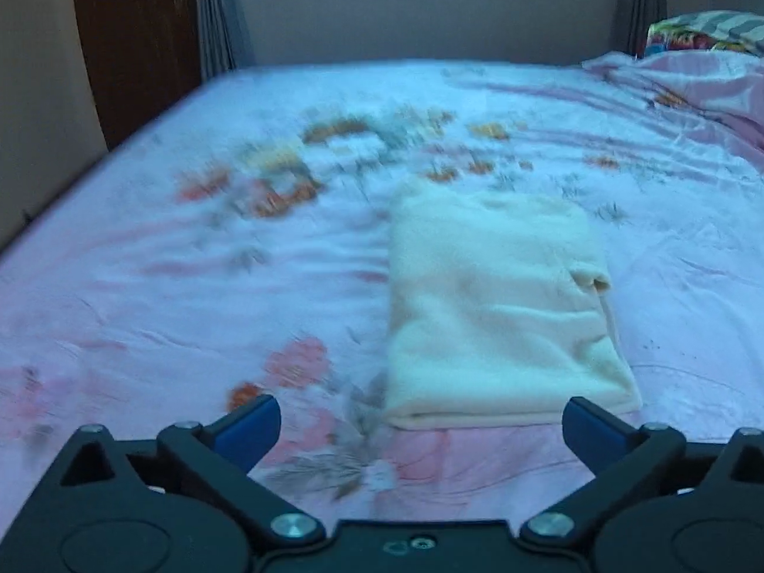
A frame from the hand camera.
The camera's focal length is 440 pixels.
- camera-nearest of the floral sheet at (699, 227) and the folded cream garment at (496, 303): the folded cream garment
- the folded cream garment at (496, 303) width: 18 centimetres
